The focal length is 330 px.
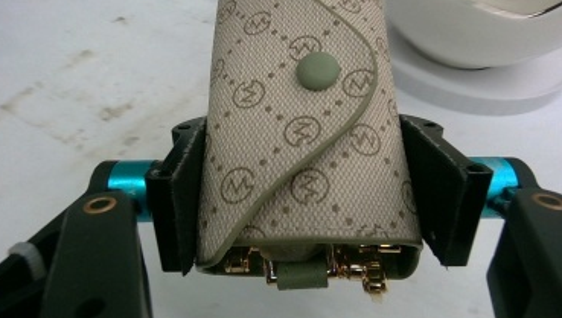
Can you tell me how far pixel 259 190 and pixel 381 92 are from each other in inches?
1.76

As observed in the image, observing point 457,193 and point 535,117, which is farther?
point 535,117

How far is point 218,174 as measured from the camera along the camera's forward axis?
88 millimetres

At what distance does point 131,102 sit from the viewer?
0.224m

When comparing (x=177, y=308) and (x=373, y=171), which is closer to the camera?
(x=373, y=171)

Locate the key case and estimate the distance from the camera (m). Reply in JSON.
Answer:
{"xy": [305, 128], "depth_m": 0.087}

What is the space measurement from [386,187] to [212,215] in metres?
0.045

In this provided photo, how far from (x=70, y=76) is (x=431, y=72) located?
26.0cm

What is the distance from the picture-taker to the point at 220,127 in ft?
0.305

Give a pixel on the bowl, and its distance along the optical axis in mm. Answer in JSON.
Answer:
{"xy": [488, 14], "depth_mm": 177}

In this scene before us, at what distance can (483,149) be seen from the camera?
0.209 meters

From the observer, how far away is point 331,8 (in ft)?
0.330

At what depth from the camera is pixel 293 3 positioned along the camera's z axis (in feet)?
0.332

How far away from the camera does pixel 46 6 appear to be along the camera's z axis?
297 millimetres

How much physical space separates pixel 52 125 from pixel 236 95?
0.178 meters

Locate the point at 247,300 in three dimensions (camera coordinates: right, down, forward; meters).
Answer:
(-0.015, 0.065, 0.152)

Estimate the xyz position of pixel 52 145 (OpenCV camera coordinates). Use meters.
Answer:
(-0.141, -0.008, 0.201)

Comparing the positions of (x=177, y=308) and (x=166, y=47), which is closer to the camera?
(x=177, y=308)

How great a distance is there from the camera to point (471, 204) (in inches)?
2.98
